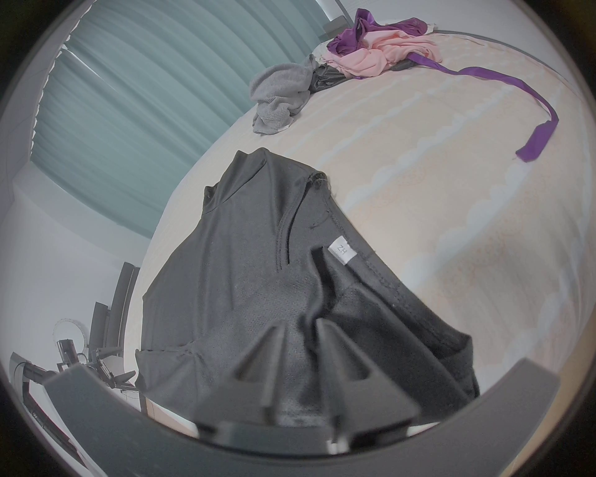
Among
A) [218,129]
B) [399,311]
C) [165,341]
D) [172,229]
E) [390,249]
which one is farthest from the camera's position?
[218,129]

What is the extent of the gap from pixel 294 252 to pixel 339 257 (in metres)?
0.044

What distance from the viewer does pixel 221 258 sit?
196 mm

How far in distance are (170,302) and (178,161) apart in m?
1.597

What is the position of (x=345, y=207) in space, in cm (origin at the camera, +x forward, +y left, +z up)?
(13.2, -4.1, 2.6)

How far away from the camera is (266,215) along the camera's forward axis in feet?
0.591

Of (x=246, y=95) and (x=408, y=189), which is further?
(x=246, y=95)

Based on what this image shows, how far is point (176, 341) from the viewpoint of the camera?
18.0 cm

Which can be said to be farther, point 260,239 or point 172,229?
point 172,229

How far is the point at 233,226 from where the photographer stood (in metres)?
0.214

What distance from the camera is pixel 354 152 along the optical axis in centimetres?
15.6

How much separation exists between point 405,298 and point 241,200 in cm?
23.5

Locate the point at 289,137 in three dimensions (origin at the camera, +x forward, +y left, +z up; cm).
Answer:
(25.9, 1.4, 18.1)

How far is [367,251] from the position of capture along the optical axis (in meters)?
0.104

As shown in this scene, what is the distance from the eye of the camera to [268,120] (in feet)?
0.935

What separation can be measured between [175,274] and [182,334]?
14.8 cm

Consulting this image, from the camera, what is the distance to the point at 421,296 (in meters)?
0.074

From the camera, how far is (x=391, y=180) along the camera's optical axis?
11.7cm

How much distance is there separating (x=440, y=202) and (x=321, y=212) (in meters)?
0.095

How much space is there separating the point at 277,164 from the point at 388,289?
0.644ft

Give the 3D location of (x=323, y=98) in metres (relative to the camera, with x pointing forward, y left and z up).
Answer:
(0.281, -0.057, 0.305)

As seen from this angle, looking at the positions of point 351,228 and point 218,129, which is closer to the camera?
point 351,228

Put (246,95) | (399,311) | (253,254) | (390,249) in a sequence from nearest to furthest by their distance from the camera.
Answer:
(399,311) < (390,249) < (253,254) < (246,95)
